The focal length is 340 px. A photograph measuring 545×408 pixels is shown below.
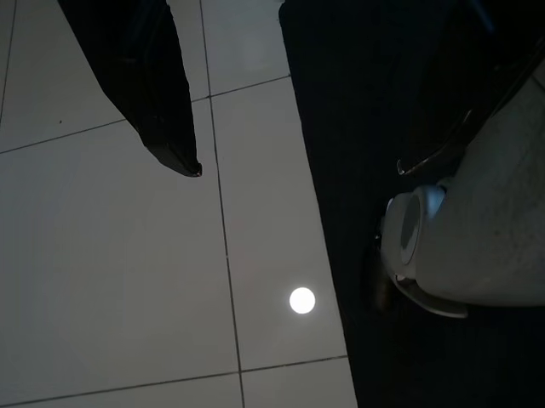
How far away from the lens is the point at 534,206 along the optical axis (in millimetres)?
102

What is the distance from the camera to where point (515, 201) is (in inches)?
4.34

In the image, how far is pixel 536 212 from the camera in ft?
0.335

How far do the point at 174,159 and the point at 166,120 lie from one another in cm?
1.6

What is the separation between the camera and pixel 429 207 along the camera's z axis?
20.6cm

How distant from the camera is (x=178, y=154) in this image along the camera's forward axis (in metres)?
0.090

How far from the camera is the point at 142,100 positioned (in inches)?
2.81

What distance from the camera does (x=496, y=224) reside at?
0.121 meters

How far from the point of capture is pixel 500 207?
0.389 ft

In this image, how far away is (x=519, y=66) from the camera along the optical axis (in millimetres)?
64

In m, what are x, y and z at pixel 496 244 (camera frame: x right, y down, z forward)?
(0.084, 0.014, 0.124)

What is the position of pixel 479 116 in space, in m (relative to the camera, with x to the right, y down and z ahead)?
(0.046, -0.020, 0.074)

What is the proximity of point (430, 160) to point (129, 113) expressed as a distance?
7.9cm

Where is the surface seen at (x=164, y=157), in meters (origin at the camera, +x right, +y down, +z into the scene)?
(-0.029, -0.013, 0.092)
